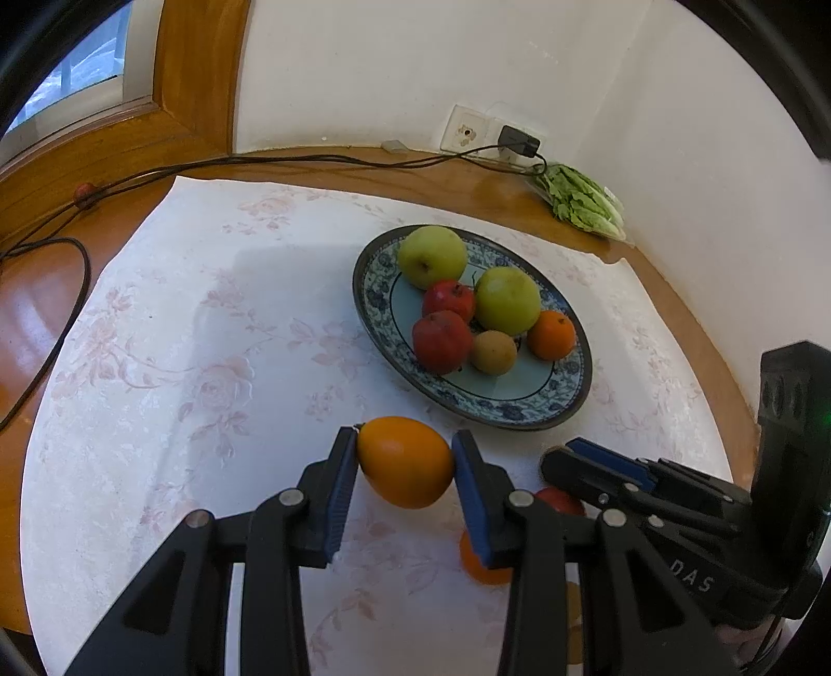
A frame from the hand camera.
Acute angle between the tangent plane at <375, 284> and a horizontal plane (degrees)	27
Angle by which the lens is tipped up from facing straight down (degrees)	44
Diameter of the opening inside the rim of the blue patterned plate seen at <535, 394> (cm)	16.5
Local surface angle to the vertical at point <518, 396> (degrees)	81
